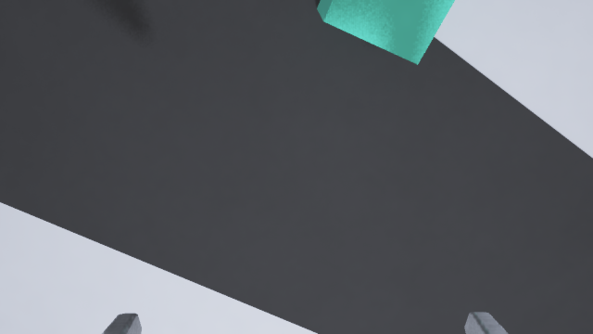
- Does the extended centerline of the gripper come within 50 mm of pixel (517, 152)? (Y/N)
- N
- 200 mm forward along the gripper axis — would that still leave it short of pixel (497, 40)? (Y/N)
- N
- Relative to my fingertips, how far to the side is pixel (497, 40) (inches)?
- 3.6 in right
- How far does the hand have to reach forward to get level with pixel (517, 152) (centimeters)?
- 10.8 cm
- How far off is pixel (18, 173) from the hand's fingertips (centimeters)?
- 18.9 cm
